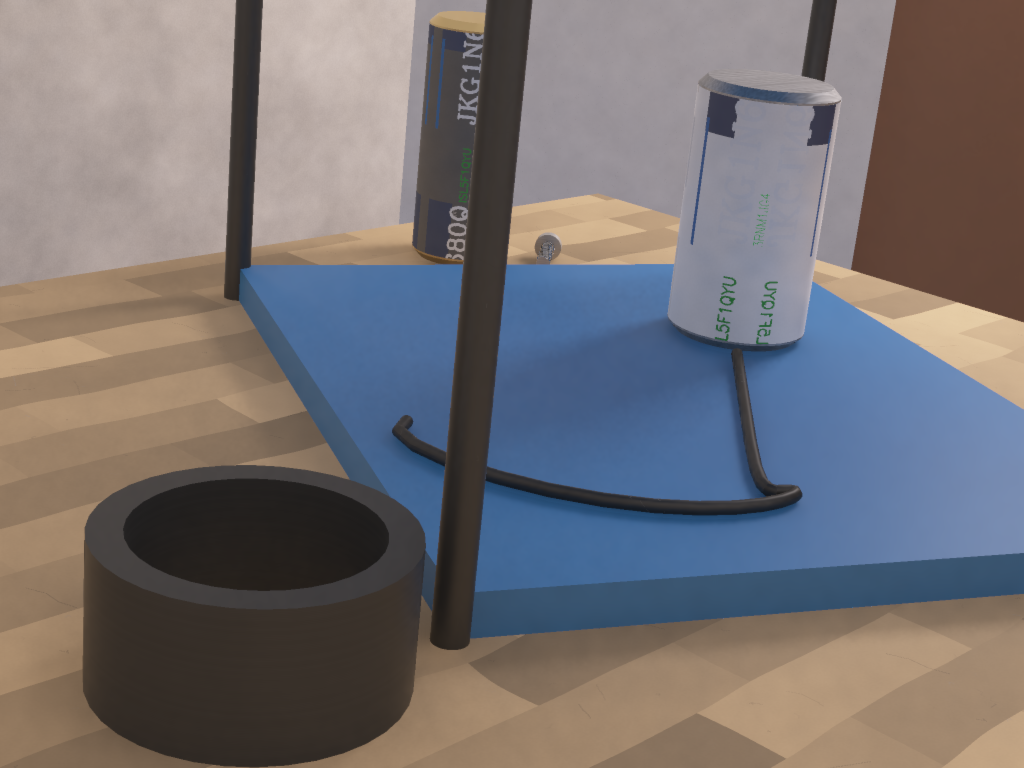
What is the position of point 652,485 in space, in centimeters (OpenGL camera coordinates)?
(5.2, -3.8, -63.7)

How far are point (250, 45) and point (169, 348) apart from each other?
0.152 meters

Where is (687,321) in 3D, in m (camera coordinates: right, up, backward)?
(0.083, 0.029, -0.807)

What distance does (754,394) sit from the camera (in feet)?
2.446

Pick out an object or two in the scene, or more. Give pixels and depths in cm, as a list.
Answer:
- bolt [547,247]: 96.5 cm

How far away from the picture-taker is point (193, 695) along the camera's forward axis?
0.458m

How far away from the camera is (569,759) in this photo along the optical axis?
485mm

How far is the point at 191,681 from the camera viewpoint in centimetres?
45.7

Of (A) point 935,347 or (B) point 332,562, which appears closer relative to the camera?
(B) point 332,562

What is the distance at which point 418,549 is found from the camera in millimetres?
493

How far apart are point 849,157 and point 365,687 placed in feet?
10.283

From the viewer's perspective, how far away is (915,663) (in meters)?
0.559

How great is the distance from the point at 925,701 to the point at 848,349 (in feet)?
1.014

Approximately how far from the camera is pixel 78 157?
1091mm

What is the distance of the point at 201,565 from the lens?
53.3 cm

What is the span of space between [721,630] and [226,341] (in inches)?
12.62

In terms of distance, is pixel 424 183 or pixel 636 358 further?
pixel 424 183

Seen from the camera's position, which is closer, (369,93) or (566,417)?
(566,417)
